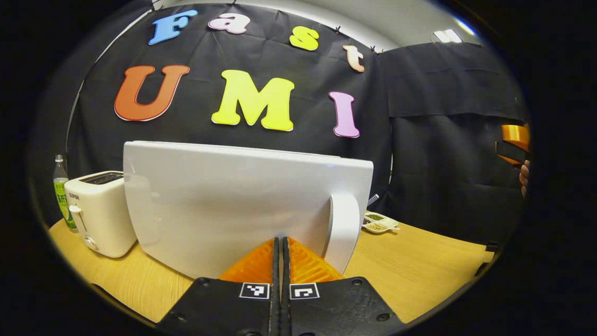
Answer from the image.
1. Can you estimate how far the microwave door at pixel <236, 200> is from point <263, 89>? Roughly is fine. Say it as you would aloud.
sixty-seven centimetres
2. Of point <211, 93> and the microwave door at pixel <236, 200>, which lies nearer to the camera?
the microwave door at pixel <236, 200>
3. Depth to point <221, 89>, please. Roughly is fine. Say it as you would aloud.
fifty-six centimetres
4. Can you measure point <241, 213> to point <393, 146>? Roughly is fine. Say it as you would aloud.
one hundred ten centimetres
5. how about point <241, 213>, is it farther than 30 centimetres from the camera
no
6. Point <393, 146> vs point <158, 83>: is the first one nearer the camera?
no
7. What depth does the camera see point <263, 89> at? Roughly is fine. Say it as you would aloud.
sixty-five centimetres
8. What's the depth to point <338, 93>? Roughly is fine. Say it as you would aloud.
eighty centimetres
